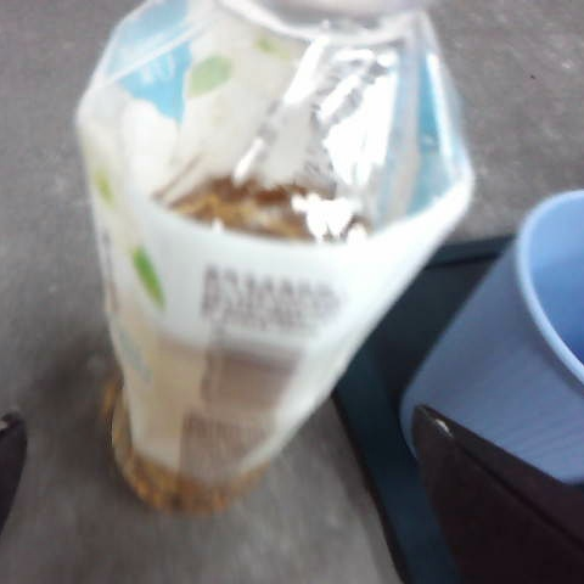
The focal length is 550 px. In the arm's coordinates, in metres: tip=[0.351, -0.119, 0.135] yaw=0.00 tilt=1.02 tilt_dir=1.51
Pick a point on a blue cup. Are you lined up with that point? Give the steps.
Blue cup: pixel (512, 370)
Spot straight below the gripper: (225, 425)
Gap right in the image ~ 0.082 m
Gap up in the image ~ 0.025 m
Image right, in the arm's axes = (cos(yaw), sin(yaw)) = (cos(0.00), sin(0.00)) = (1.000, 0.000)
Image up, in the arm's axes = (-sin(yaw), cos(yaw)) = (0.000, 1.000)
Move = gap right * image right + gap up * image up = 0.082 * (1.000, 0.000) + 0.025 * (0.000, 1.000) = (0.082, 0.025) m
Target = tip + move = (0.351, -0.119) + (0.082, 0.025) = (0.433, -0.094) m
Distance to move = sqrt(0.082**2 + 0.025**2) = 0.086 m
Lined up (within 0.02 m)? 0.086 >= 0.02, so no
